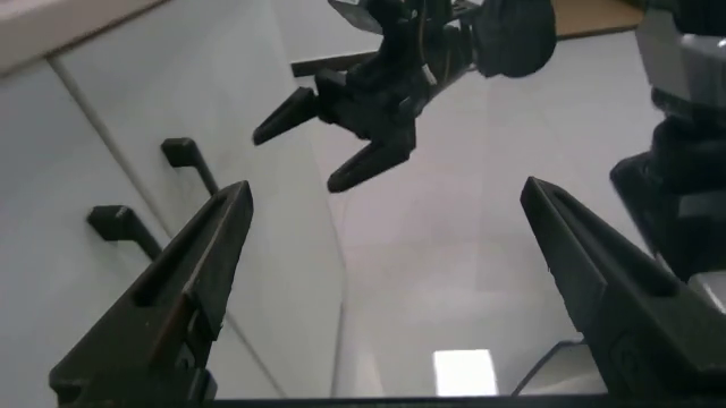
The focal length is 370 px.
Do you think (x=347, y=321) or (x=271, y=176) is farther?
(x=347, y=321)

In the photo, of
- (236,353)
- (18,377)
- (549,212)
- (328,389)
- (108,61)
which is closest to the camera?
(549,212)

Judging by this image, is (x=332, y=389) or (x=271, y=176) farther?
(x=332, y=389)

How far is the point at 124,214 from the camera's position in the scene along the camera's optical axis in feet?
0.720

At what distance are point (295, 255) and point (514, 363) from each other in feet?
1.739

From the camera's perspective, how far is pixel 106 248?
0.742 ft

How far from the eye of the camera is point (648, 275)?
83mm

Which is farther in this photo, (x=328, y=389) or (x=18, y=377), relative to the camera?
(x=328, y=389)

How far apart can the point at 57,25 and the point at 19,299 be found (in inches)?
5.53

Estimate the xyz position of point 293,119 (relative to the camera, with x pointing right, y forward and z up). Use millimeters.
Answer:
(-63, 333, 81)

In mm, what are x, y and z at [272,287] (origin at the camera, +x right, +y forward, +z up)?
(-118, 483, -102)

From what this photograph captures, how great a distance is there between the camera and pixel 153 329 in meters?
0.069

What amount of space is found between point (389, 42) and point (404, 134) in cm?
7.6

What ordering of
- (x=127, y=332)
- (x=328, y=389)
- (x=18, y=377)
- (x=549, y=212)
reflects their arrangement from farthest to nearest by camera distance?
(x=328, y=389) > (x=18, y=377) > (x=549, y=212) > (x=127, y=332)

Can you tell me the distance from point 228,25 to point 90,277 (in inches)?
12.47

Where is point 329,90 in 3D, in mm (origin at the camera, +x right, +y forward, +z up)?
(-30, 331, 107)

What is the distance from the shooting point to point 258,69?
0.482m

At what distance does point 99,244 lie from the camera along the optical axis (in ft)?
0.727

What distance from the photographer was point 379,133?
30.5 centimetres

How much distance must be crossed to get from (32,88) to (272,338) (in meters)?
0.366

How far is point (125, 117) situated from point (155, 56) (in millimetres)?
66

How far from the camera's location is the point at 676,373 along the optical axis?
0.219 feet

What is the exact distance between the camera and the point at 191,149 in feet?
0.930
